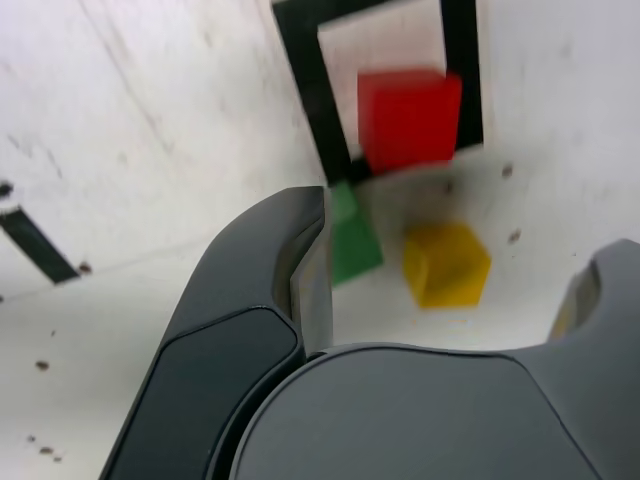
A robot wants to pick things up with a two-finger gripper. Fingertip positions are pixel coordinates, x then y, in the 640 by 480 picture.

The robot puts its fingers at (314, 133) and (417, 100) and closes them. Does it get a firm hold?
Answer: No

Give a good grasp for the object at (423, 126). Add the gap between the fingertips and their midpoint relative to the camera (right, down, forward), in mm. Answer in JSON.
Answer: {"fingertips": [[329, 131], [466, 97]], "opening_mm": 74, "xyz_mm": [43, -66, 206]}

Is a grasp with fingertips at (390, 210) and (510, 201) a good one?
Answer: No

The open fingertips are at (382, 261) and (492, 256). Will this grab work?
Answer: Yes

